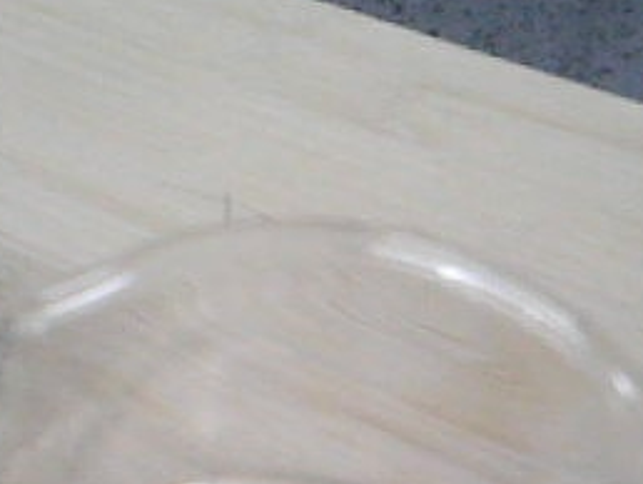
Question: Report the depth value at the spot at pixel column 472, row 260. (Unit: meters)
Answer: The spot at pixel column 472, row 260 sits about 0.186 m away.

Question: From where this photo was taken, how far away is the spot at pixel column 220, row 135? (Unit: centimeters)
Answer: 21.3 cm or so.

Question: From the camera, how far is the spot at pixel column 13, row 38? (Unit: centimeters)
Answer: I'd say 23.2 cm.

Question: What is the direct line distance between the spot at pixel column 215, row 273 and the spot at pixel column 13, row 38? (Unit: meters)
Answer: Just about 0.093 m.

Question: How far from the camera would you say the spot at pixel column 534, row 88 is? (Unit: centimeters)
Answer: Looks like 23.1 cm.

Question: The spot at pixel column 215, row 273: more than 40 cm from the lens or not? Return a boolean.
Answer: False

